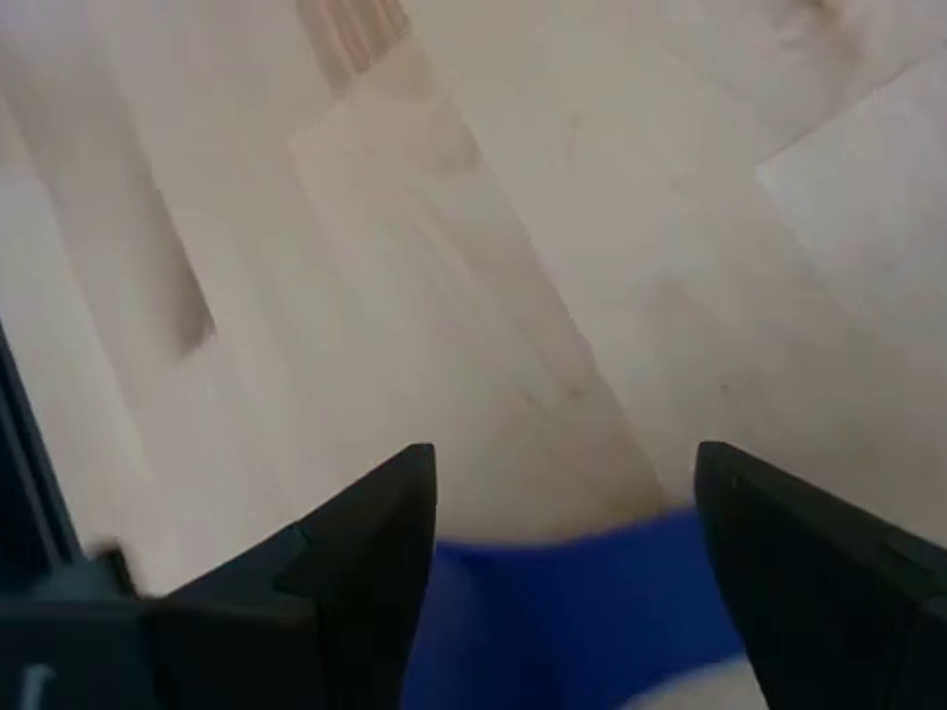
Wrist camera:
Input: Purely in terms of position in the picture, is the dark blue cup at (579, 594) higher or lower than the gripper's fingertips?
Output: Lower
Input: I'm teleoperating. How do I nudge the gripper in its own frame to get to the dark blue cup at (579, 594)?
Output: 0.7 cm to the right, 4.3 cm down and 1.8 cm forward
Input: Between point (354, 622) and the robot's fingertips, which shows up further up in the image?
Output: The robot's fingertips
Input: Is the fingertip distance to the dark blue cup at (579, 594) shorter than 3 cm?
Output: No
